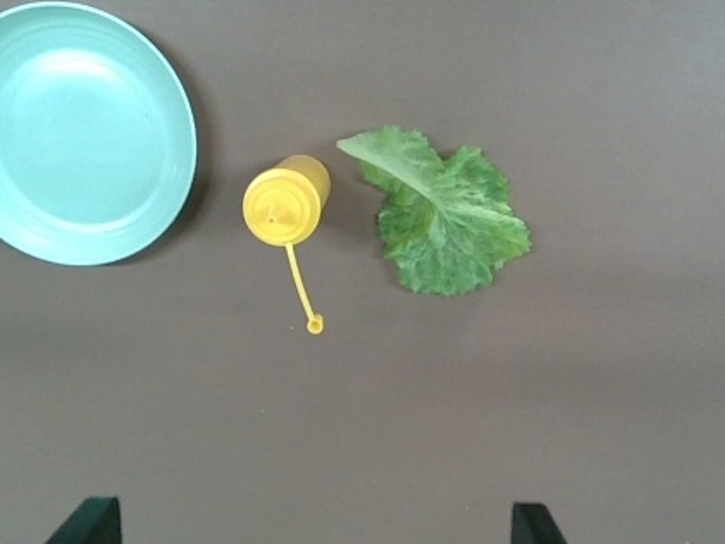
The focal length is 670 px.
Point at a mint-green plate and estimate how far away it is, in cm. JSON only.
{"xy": [64, 117], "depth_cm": 52.6}
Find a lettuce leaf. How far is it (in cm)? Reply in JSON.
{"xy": [452, 229], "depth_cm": 53.4}
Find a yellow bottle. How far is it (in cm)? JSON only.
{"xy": [286, 195], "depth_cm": 39.4}
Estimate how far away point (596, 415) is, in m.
0.593
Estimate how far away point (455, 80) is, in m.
0.521
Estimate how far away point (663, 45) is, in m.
0.513
